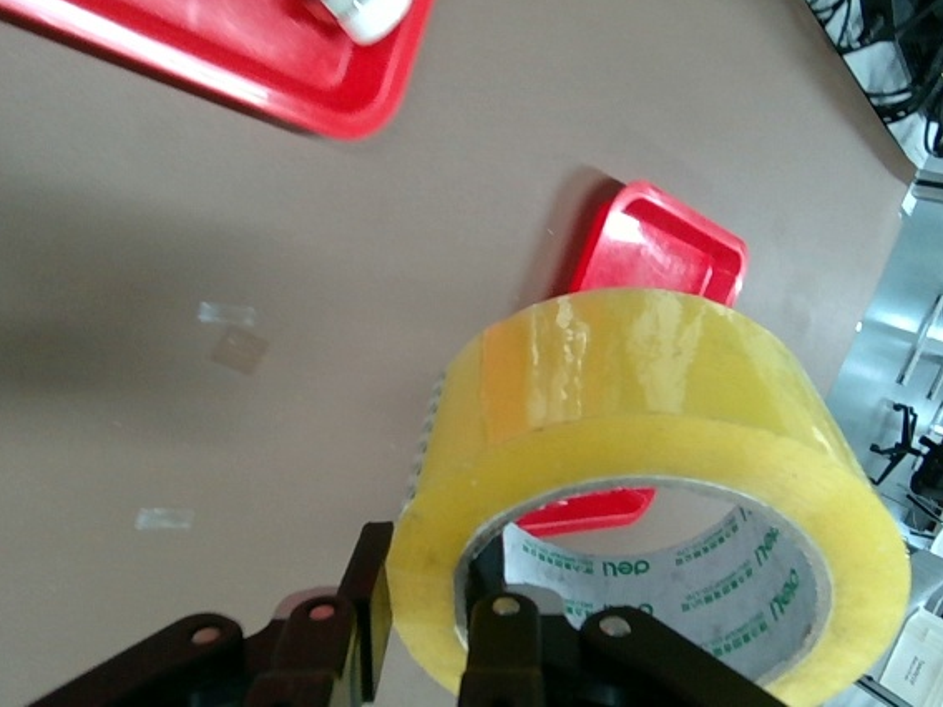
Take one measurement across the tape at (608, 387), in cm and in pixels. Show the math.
True size ≈ 8.6 cm
Opposite edges: (414, 484), (882, 504)
Apparent size = √((882 - 414)² + (504 - 484)²) = 468 px
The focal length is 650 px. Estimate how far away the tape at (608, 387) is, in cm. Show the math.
Depth = focal length · true size / apparent size = 650 · 8.6 / 468 = 11.9 cm
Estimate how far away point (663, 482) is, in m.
0.116
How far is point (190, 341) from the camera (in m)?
0.366
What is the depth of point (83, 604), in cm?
37.6
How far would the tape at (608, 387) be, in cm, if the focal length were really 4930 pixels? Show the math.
Depth = focal length · true size / apparent size = 4930 · 8.6 / 468 = 90.6 cm
